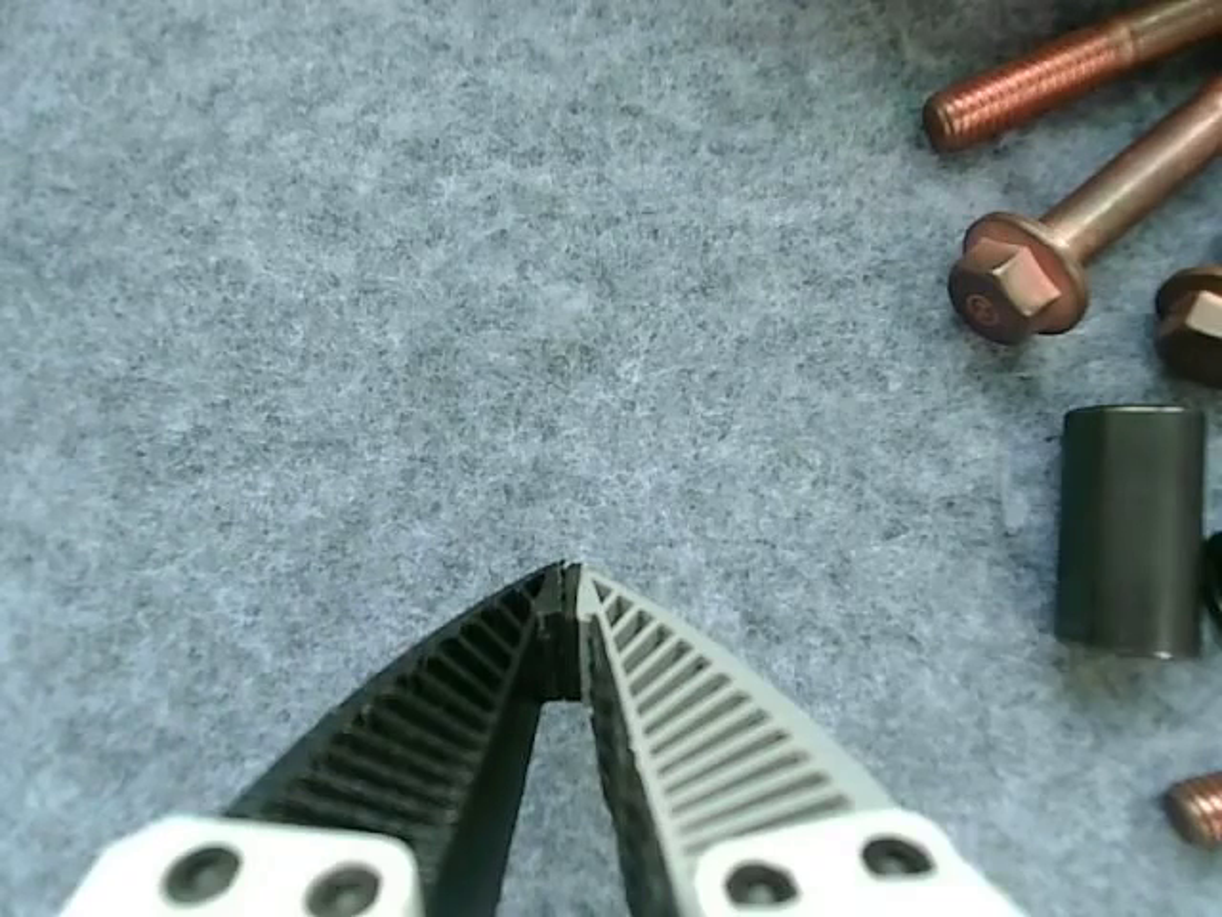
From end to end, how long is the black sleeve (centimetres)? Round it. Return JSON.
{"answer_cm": 3}

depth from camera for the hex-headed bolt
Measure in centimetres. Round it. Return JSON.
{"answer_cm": 12}

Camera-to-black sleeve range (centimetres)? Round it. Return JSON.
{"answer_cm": 12}

